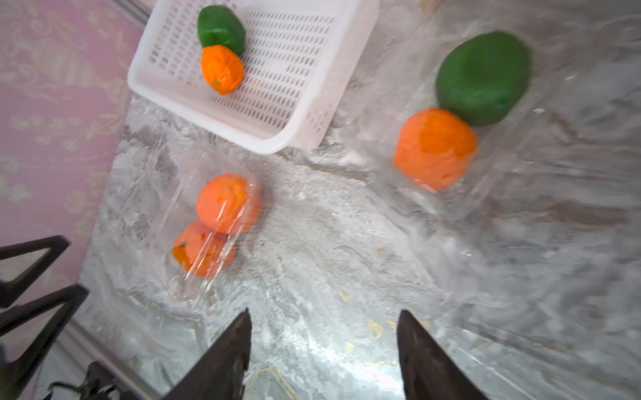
> Relative position in the image: is the white basket seen at [308, 38] right or left of the bright orange seen at [437, 142]?
Left
> Is the bright orange seen at [437, 142] positioned nearer to the camera than the white basket seen at [308, 38], or farther away from it? Answer with closer or farther.
Closer
> In the camera frame, which vertical direction should the end effector take to move toward the white basket seen at [308, 38]: up or down?
Up
> Please state whether the bright orange seen at [437, 142] is down or up from the white basket seen at [308, 38] in the image frame.
Down
